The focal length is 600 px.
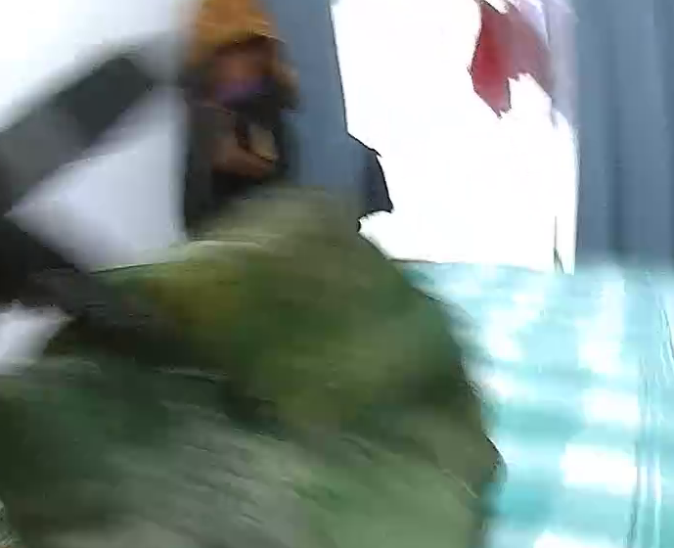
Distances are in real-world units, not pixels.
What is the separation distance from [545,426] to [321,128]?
2.367 meters

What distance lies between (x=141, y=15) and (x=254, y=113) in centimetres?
65.1

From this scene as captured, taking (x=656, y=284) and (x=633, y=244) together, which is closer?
(x=656, y=284)

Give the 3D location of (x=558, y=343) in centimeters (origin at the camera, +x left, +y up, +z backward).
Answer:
(-38.1, -10.3, -99.1)

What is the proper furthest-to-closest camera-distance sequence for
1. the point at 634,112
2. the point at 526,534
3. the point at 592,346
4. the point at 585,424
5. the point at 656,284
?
the point at 634,112
the point at 656,284
the point at 592,346
the point at 585,424
the point at 526,534

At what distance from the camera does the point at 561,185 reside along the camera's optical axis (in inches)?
109.28

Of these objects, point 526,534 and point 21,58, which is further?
point 21,58

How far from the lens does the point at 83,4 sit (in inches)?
80.52

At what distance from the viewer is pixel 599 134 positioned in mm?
2388

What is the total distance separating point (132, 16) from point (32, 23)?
18.55 inches

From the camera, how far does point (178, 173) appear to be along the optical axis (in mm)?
2651

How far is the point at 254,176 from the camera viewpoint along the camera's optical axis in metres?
2.608

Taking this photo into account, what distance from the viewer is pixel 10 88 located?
6.012 ft

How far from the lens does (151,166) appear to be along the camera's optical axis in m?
2.518

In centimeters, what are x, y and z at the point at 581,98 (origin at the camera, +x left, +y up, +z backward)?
(-103.3, 81.3, -238.8)

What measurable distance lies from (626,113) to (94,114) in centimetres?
255.9

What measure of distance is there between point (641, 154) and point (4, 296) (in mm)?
2601

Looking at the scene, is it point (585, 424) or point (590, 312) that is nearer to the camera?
point (585, 424)

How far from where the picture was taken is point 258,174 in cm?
258.6

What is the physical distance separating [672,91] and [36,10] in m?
2.426

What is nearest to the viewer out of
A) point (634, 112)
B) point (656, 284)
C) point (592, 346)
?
point (592, 346)

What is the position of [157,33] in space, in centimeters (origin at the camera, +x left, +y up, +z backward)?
(71.5, 107.8, -238.9)

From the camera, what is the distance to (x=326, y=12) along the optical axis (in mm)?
2703
